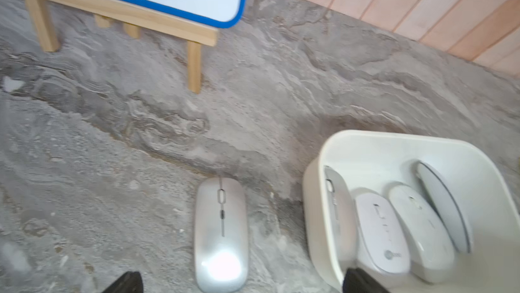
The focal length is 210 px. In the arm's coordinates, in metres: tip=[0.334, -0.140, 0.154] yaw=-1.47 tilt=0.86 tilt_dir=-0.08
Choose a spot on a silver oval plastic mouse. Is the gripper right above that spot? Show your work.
Silver oval plastic mouse: pixel (220, 235)
Going straight down, the gripper lands at: (217, 259)
Gap right in the picture ~ 0.002 m
Gap up in the picture ~ 0.020 m
Picture right, in the arm's axes = (cos(yaw), sin(yaw)) = (cos(-1.47), sin(-1.47)) = (0.101, -0.995)
Picture up, in the arm's axes = (-sin(yaw), cos(yaw)) = (0.995, 0.101)
Move = gap right * picture right + gap up * picture up = 0.002 * (0.101, -0.995) + 0.020 * (0.995, 0.101) = (0.020, 0.000) m
New position = tip + move = (0.334, -0.140) + (0.020, 0.000) = (0.354, -0.140) m
Distance to move = sqrt(0.020**2 + 0.000**2) = 0.02000 m
Lined up (within 0.02 m)? 0.02000 >= 0.02, so no
